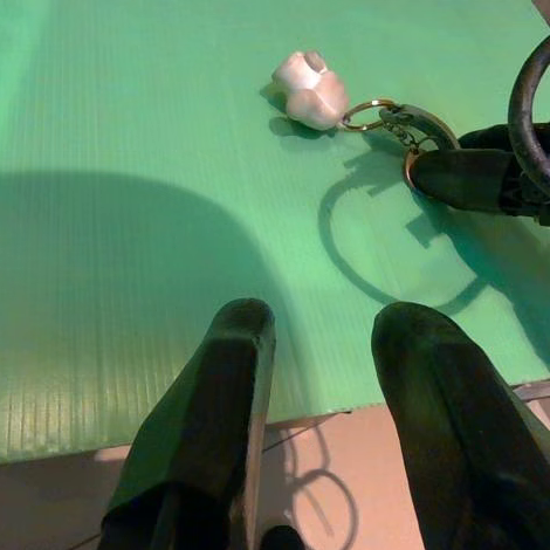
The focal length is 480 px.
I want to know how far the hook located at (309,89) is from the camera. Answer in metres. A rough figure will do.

The camera sees the hook located at (309,89) at a depth of 0.20 m.

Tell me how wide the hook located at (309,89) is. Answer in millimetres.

The true width of the hook located at (309,89) is 36 mm.

